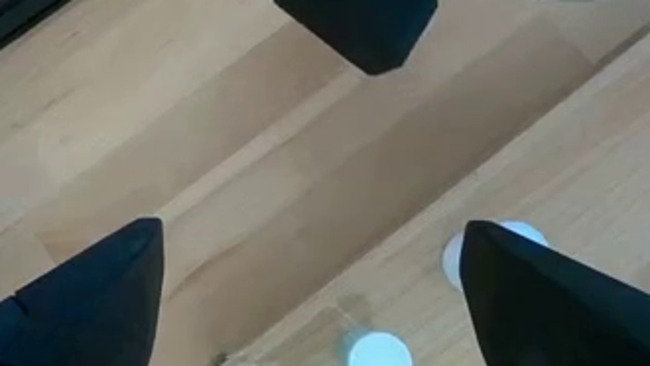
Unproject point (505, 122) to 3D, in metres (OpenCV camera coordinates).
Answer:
(0.111, -0.038, 0.410)

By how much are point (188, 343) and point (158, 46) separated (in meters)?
0.185

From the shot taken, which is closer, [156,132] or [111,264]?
[111,264]

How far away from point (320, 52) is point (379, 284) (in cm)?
15.4

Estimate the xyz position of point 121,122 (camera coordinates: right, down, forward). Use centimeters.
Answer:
(-12.8, -3.8, 38.7)

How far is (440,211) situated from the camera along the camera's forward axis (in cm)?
35.2

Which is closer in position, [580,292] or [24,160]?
[580,292]

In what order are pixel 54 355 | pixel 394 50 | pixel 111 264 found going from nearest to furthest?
pixel 54 355, pixel 111 264, pixel 394 50

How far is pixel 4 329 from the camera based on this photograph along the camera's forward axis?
0.065 meters

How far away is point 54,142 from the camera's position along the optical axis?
15.01 inches

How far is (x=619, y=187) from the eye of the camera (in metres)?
0.364

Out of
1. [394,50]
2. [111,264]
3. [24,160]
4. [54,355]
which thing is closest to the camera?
[54,355]

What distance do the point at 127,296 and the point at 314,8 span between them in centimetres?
18.7

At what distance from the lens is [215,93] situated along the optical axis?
39.6 centimetres

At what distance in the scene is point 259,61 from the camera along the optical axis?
1.318 feet

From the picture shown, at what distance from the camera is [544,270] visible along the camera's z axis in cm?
8.7

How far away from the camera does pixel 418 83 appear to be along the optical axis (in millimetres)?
409

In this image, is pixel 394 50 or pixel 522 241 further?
pixel 394 50

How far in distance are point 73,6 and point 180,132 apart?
4.37 inches

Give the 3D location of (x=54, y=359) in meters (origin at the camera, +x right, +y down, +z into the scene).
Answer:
(-0.028, 0.018, 0.063)

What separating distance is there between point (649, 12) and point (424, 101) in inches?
6.31

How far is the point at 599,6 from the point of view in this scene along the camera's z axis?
16.85 inches

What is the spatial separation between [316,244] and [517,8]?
0.202 m
